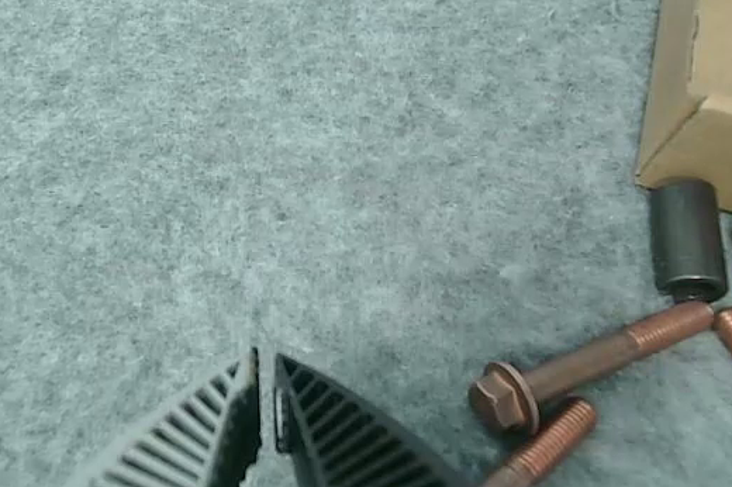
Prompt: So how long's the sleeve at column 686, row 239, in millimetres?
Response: 34 mm

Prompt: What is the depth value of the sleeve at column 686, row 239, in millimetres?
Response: 169 mm

